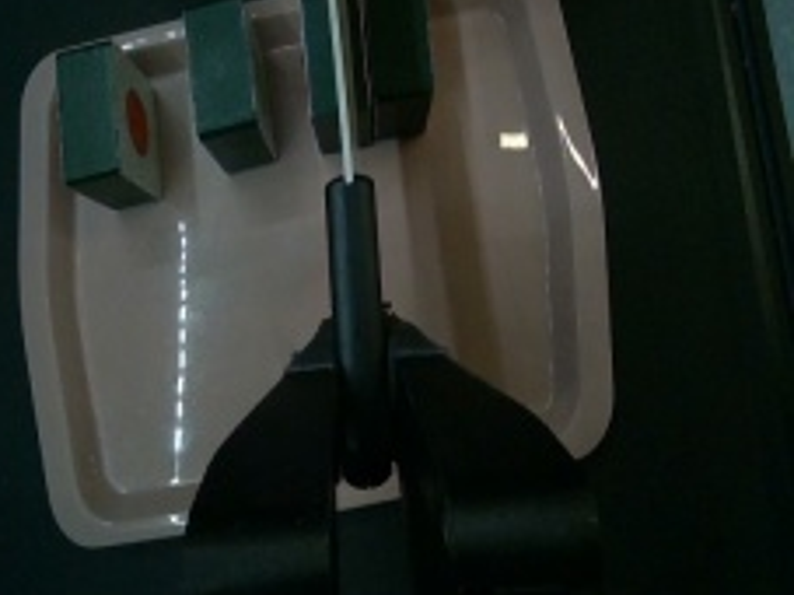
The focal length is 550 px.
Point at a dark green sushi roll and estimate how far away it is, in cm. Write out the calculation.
Pixel: (243, 85)
Endpoints: (193, 93), (262, 80)
Apparent size = √((262 - 193)² + (93 - 80)²) = 70 px
Physical size ≈ 2.4 cm
Distance = focal length · physical size / apparent size = 550 · 2.4 / 70 = 18.9 cm
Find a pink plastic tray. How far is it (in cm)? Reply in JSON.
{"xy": [494, 348], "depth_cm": 20.8}
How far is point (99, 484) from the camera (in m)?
0.212
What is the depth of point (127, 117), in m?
0.197
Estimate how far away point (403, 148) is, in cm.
21.3
